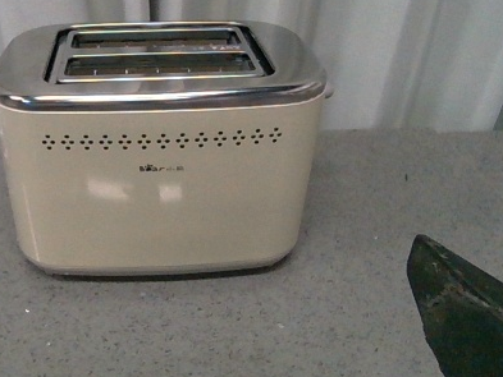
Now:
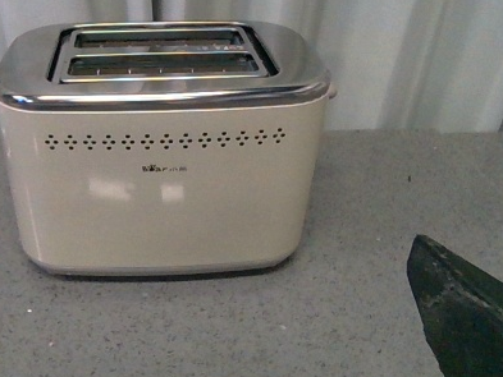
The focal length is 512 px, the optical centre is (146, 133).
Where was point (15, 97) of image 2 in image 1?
[12, 98]
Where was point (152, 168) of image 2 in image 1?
[149, 167]
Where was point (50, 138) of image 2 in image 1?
[47, 138]
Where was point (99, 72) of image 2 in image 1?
[96, 72]
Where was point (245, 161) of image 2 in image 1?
[241, 161]
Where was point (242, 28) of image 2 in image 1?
[239, 28]
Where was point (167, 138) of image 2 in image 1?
[163, 138]
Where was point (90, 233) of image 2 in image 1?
[87, 233]
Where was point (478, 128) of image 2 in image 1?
[473, 127]
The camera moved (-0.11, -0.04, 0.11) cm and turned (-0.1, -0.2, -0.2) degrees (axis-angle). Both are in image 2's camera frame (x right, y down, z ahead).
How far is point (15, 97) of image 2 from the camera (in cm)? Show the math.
Match in image 1: (12, 98)
Lens distortion: small
With the camera's turn undone = (12, 98) rotated by (0.1, 0.2, 0.2) degrees = (14, 97)
Shift in x = 14 - 15 = -1 px, too small to triangulate
Depth: about 34.8 cm
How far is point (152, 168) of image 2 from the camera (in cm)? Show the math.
Match in image 1: (149, 167)
Lens distortion: small
With the camera's turn undone = (149, 167) rotated by (0.1, 0.2, 0.2) degrees = (151, 166)
Shift in y = 166 - 168 = -2 px, too small to triangulate
Depth: about 36.9 cm
